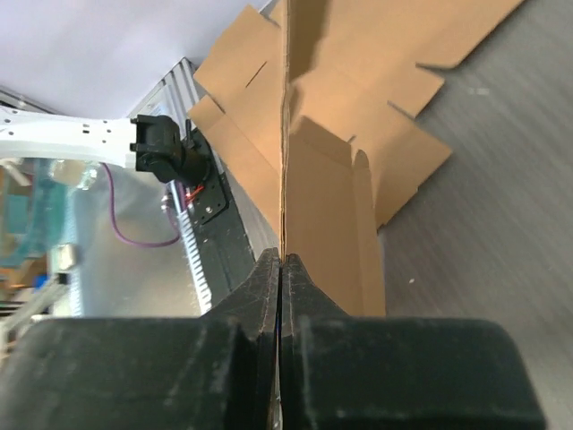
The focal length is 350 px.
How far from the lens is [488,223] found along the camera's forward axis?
1.235 feet

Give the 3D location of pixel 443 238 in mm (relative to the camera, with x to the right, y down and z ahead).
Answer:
(177, 27, 398)

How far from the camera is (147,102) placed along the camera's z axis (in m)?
0.826

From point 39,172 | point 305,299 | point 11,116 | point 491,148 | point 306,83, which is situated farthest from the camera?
point 39,172

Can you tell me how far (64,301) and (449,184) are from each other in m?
0.857

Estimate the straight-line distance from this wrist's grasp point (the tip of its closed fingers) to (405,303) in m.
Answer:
0.301

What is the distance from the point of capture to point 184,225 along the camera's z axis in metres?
0.645

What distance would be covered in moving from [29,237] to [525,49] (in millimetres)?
1057

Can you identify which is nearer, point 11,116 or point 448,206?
point 448,206

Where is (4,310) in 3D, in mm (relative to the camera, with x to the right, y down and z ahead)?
(-829, 280, 1016)

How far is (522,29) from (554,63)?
0.197 feet

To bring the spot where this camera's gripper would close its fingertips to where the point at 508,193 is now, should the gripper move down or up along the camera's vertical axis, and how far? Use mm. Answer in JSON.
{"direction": "up", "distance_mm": 40}

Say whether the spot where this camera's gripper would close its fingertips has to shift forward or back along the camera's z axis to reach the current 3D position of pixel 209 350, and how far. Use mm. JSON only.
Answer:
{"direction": "back", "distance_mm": 116}

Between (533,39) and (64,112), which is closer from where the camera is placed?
(533,39)

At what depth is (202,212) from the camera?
2.029ft

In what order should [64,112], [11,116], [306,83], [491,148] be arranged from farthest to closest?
[64,112], [306,83], [11,116], [491,148]

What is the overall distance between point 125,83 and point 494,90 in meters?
0.740

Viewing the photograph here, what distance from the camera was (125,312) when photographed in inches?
26.79

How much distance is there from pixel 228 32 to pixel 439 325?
75.6cm

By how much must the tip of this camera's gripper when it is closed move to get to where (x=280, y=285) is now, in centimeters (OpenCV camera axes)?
(0.1, 0.3, -4.5)

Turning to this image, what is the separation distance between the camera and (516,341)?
0.339 metres

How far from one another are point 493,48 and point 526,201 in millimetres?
193

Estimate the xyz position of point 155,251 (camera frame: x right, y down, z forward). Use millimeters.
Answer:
(-256, 71, 675)

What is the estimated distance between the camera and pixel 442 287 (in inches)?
15.20

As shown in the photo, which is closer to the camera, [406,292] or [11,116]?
[406,292]

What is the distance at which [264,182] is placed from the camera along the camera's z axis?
0.557m

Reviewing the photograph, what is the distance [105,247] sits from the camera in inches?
30.57
